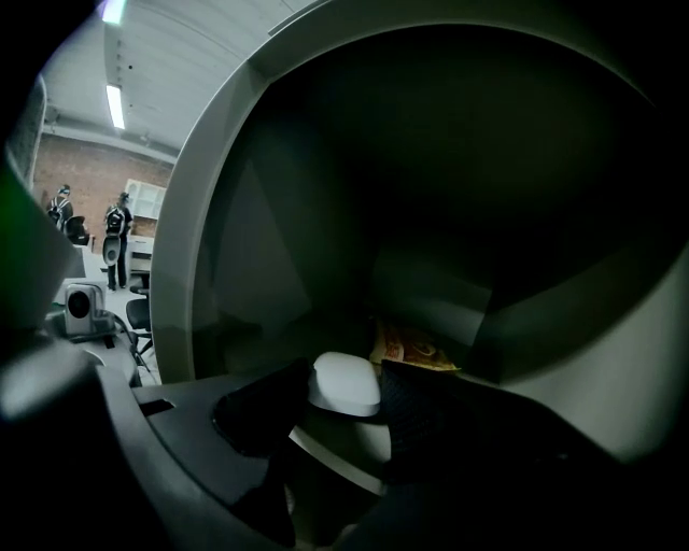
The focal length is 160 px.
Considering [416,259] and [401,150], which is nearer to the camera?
[401,150]

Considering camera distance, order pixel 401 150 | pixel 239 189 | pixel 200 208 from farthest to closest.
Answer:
pixel 401 150, pixel 239 189, pixel 200 208

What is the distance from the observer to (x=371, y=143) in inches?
5.88

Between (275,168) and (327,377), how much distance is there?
0.173 metres

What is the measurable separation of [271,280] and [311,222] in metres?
0.083

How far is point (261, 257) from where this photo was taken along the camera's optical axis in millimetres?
144

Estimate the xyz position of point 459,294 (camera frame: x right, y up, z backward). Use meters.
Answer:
(0.257, -0.036, -0.321)

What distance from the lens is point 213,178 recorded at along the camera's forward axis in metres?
0.067

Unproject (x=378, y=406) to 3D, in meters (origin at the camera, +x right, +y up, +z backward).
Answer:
(0.021, -0.081, -0.086)

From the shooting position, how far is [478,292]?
30.0 centimetres

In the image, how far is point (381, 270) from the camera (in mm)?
411

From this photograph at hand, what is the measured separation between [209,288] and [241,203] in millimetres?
74

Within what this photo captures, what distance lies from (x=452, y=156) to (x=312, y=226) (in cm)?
17.4

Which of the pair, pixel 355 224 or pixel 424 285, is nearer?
pixel 355 224

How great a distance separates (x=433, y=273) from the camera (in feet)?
1.151

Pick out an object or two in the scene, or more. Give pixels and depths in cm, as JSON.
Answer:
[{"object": "yellow-orange packet", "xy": [413, 348], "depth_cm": 18.4}]

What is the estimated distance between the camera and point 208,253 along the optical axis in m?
0.102

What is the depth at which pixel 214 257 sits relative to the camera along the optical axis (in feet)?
0.350
